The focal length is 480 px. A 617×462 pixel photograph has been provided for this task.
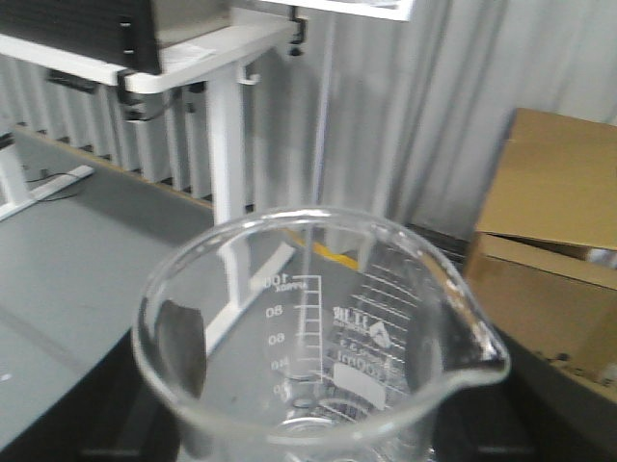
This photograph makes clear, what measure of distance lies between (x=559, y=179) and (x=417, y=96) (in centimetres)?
49.6

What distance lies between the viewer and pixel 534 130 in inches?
49.78

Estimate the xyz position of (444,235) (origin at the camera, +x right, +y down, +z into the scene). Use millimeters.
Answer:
(491, 71, 1712)

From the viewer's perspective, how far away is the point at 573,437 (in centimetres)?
6.8

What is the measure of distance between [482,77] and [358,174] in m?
0.483

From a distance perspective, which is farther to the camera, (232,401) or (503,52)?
(503,52)

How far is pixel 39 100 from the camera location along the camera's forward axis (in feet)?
7.586

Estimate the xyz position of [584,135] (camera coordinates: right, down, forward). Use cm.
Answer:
(72.2, -21.1, 125.4)

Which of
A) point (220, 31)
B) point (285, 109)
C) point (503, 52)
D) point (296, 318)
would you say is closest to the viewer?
point (296, 318)

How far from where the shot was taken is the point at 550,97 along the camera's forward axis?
4.319 ft

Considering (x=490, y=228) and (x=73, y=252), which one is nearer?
(x=490, y=228)

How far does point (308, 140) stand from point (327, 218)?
1.531m

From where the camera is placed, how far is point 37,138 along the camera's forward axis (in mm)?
2409

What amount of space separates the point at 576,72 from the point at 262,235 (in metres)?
1.385

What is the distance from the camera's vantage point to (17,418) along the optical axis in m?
1.230

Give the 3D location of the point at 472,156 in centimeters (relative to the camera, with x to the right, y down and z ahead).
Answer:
(51.7, -18.7, 150.1)

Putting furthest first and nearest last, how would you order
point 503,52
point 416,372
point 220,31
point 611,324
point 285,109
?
point 285,109 → point 503,52 → point 220,31 → point 611,324 → point 416,372

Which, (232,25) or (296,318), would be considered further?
(232,25)

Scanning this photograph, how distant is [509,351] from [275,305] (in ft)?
0.246

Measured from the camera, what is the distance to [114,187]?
2.116 m

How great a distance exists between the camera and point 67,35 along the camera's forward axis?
0.931 m

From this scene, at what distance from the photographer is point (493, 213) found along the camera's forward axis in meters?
0.931

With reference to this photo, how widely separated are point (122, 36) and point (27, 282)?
1.129 meters
